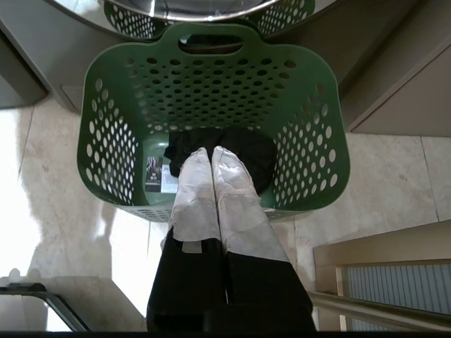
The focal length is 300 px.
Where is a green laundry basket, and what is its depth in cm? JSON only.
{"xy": [159, 90], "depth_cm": 58.0}
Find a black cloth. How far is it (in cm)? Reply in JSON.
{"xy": [243, 141], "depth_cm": 64.7}
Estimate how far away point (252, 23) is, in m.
0.425
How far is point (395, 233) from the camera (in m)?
0.387
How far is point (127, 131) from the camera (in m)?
0.637
